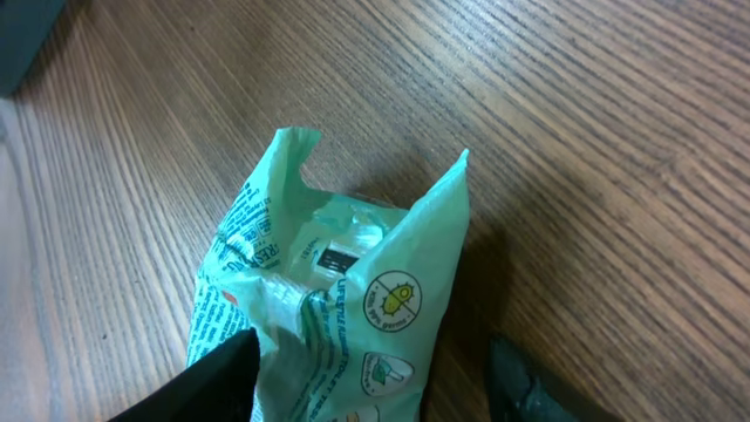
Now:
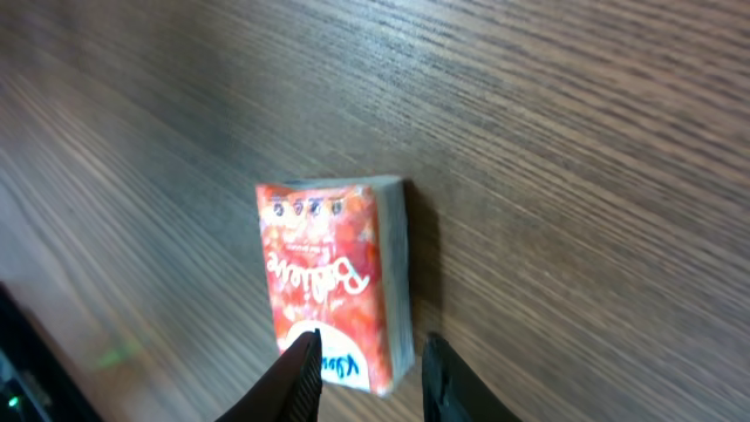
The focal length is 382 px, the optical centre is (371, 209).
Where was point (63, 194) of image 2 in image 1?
[105, 309]
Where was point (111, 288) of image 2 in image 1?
out of view
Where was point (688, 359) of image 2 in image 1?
out of view
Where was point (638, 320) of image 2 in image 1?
out of view
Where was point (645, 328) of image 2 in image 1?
out of view
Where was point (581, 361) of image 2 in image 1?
out of view
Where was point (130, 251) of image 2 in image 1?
out of view
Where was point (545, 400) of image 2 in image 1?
out of view
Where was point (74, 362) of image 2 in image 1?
out of view
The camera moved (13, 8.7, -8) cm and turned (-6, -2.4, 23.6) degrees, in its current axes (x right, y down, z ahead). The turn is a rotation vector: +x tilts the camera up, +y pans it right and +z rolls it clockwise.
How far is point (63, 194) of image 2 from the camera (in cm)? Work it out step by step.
In image 1: (105, 309)
Lens distortion: small
Without the rotation = (105, 309) rotated by (6, 2.4, -23.6) degrees = (186, 355)
Parallax in y = 355 - 194 = 161 px
Pixels from centre = 355 - 209 = 146 px
Depth = (focal length × move down - pixels from centre × move ahead) / parallax = (382 × 8.7 - 146 × (-8)) / 161 = (3323.4 - (-1168)) / 161 = 4491.4 / 161 = 27.9 cm
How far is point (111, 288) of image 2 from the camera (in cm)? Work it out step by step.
In image 1: out of view, so can't triangulate
Depth ≈ 26.3 cm
